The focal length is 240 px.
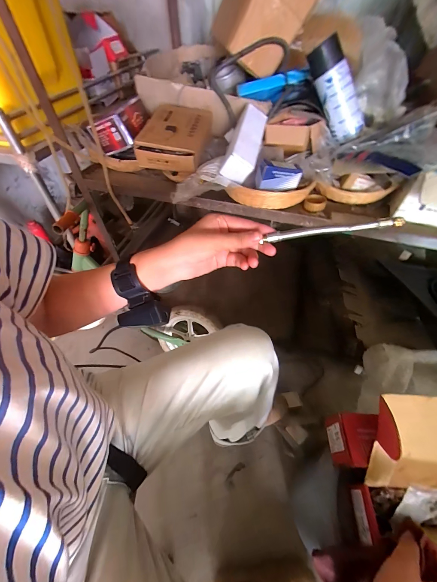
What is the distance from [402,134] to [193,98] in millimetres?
481

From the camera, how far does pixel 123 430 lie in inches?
15.09

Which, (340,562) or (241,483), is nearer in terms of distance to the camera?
(340,562)

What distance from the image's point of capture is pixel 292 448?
0.732 m

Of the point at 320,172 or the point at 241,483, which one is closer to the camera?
the point at 320,172

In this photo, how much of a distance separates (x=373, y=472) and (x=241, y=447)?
19.11 inches

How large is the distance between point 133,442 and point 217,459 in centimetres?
47.5

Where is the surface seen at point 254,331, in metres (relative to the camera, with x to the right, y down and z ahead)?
(0.063, 0.071, 0.415)

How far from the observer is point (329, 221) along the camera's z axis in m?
0.504

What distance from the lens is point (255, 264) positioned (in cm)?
29.2

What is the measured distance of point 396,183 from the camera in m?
0.519

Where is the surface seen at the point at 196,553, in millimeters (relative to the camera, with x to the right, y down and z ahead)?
(-54, 659, 605)

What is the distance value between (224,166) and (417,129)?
376 mm

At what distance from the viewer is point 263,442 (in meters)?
0.767

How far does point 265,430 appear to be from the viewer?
2.582 feet

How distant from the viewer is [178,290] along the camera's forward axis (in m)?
1.265

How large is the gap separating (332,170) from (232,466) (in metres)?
0.848

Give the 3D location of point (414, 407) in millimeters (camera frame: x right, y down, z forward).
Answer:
(274, 163, 336)

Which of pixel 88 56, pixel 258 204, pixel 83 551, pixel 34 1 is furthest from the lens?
pixel 88 56

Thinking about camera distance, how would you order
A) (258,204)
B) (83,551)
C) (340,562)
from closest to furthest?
1. (83,551)
2. (340,562)
3. (258,204)

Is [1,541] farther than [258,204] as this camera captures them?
No

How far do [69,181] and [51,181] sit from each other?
0.503 feet

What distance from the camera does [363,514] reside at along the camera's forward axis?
0.367m
